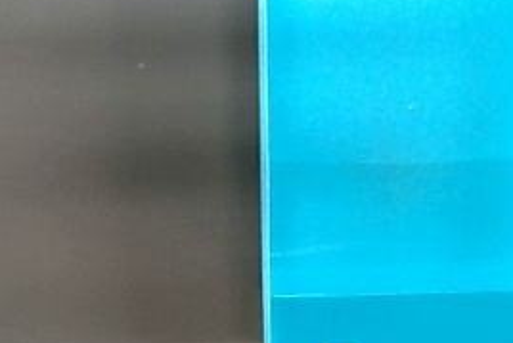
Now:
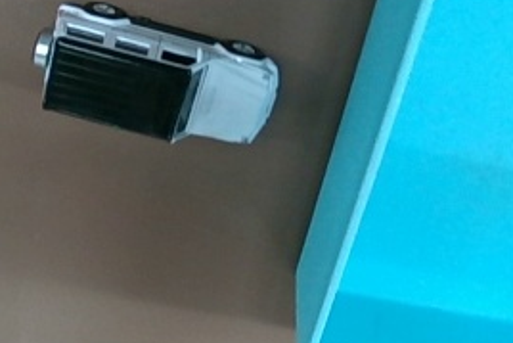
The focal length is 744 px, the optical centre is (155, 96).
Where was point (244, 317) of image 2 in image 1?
[232, 339]
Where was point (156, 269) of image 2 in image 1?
[150, 313]
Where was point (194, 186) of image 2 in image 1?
[163, 235]
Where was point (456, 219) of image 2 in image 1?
[374, 215]
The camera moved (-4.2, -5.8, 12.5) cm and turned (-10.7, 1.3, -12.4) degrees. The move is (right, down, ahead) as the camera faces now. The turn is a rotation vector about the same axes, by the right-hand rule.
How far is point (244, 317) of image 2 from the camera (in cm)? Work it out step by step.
In image 1: (232, 339)
Lens distortion: small
Corrected for the turn = (232, 339) rotated by (10.7, -1.3, 12.4) degrees = (175, 202)
Shift in y = 202 - 317 = -115 px
Pixels from centre = 202 - 96 = 106 px
Depth = (focal length × move down - pixels from centre × move ahead) / shift = (744 × (-5.8) - 106 × 12.5) / (-115) = (-4315.2 - 1325) / (-115) = -5640.2 / (-115) = 49.0 cm
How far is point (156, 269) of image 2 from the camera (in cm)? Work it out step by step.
In image 1: (150, 313)
Lens distortion: small
Corrected for the turn = (150, 313) rotated by (10.7, -1.3, 12.4) degrees = (103, 162)
Shift in y = 162 - 269 = -107 px
Pixels from centre = 162 - 96 = 66 px
Depth = (focal length × move down - pixels from centre × move ahead) / shift = (744 × (-5.8) - 66 × 12.5) / (-107) = (-4315.2 - 825) / (-107) = -5140.2 / (-107) = 48.0 cm
